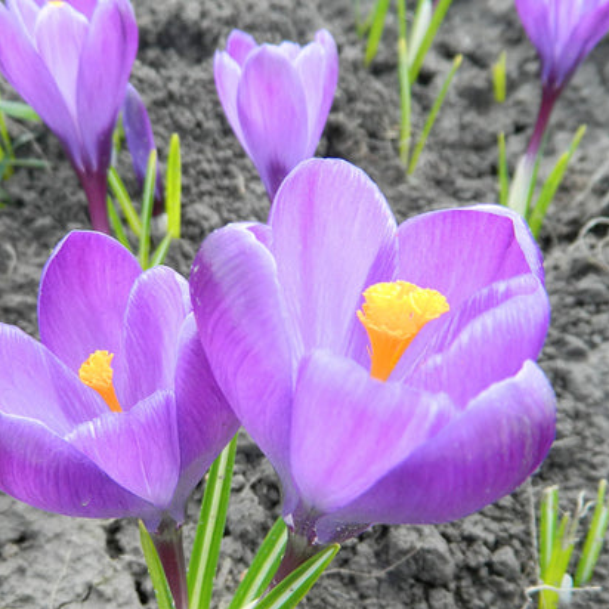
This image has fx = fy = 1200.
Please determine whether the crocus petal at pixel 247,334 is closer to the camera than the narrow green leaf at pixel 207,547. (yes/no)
yes
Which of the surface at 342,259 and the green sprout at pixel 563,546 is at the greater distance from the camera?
the green sprout at pixel 563,546
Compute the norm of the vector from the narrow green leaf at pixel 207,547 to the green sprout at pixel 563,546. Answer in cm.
8.2cm
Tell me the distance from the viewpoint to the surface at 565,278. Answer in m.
0.337m
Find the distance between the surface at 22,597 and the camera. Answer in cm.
25.0cm
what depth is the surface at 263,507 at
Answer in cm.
27.9cm
